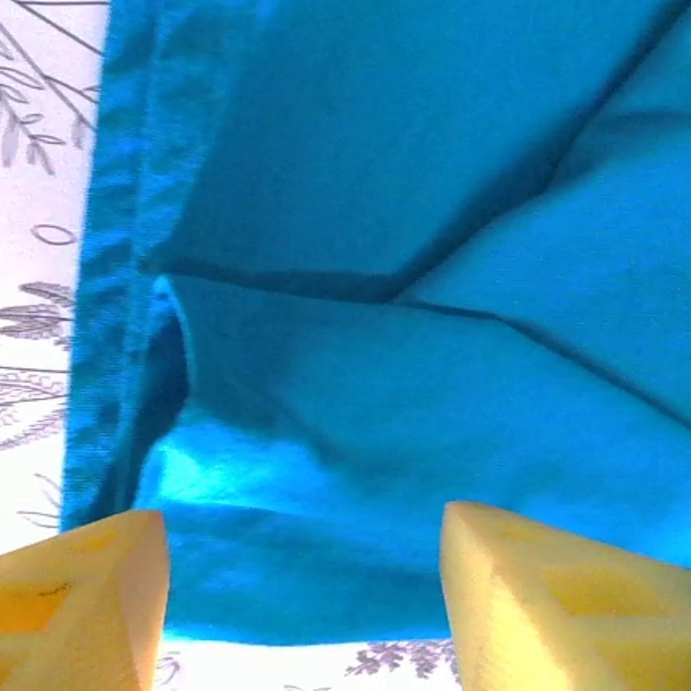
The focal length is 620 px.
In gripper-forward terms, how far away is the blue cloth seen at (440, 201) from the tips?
75 mm

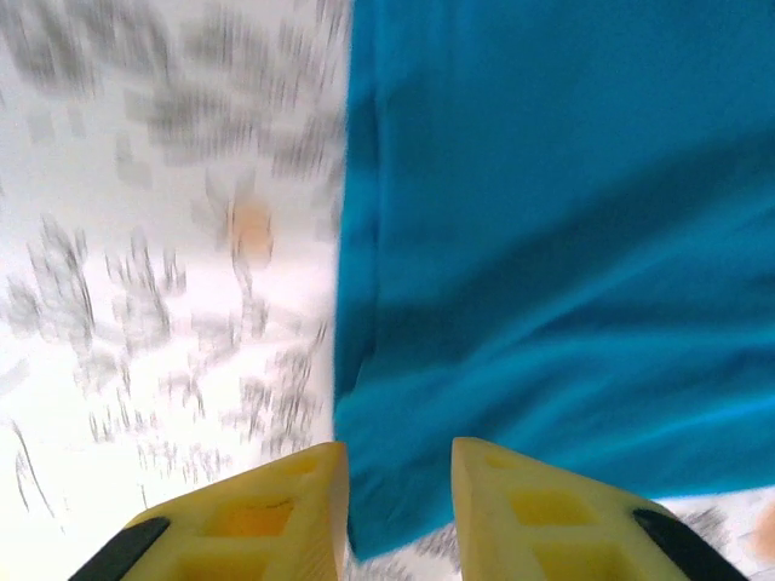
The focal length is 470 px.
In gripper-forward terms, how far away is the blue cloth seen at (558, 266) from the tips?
66 mm

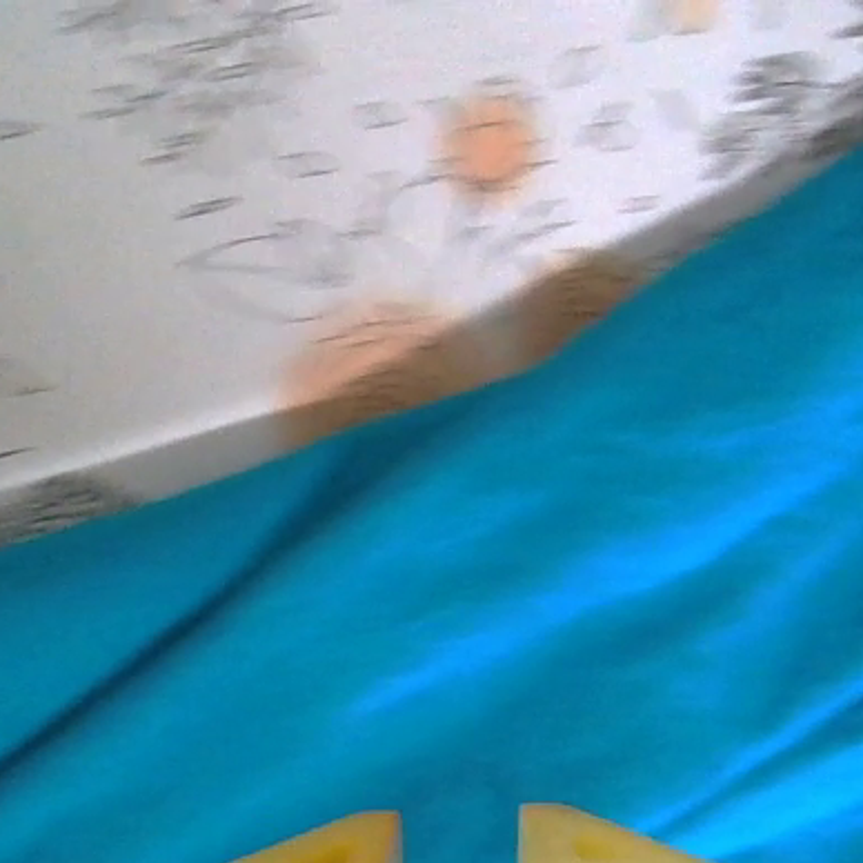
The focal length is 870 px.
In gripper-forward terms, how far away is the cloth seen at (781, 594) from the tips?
78 mm

